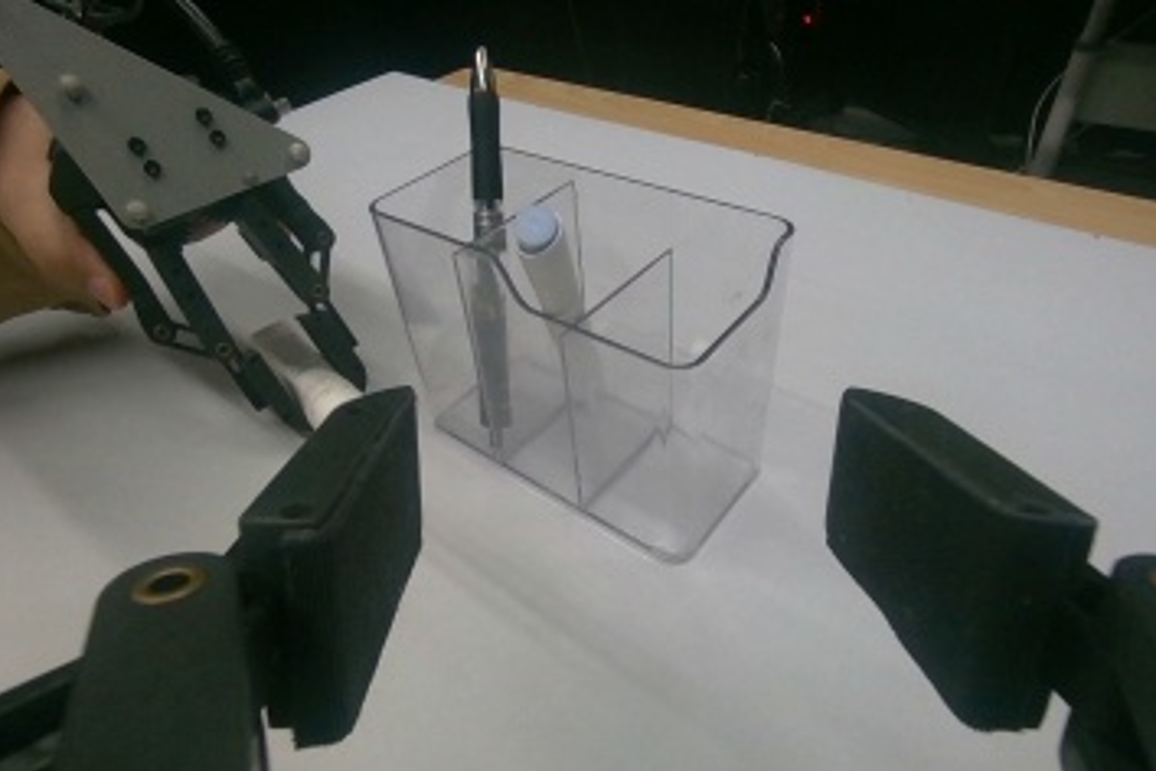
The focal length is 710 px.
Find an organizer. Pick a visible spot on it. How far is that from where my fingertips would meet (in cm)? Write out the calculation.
Where the fingertips would meet: pixel (605, 433), depth ≈ 11.2 cm
Organizer: pixel (599, 370), depth ≈ 20.4 cm
Forward = object depth - fingertip depth = 20.4 - 11.2 = 9.2 cm
Right of the fingertips ≈ 0.6 cm
Down from the fingertips ≈ -1.2 cm
Straight-line distance = sqrt(forward^2 + right^2 + down^2) = sqrt(9.2^2 + 0.6^2 + (-1.2)^2) = 9.3 cm
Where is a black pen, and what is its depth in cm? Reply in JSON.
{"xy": [484, 102], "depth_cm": 25.5}
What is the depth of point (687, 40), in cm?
155.7
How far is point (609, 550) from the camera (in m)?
0.249
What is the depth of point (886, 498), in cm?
8.6
